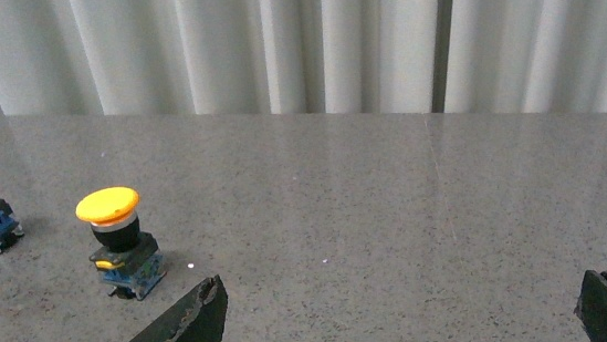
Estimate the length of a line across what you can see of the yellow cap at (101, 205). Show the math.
Physical size: about 3.7 cm
Edges: (77, 205), (136, 205)
Size in pixels = 136 - 77 = 59 px
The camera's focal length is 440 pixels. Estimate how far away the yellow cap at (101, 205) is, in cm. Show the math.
Distance = focal length * physical size / size in pixels = 440 * 3.7 / 59 = 27.6 cm
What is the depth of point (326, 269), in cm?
34.6
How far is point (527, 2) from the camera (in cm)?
59.9
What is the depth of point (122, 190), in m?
0.306
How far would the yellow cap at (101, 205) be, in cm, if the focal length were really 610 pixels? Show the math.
Distance = focal length * physical size / size in pixels = 610 * 3.7 / 59 = 38.3 cm
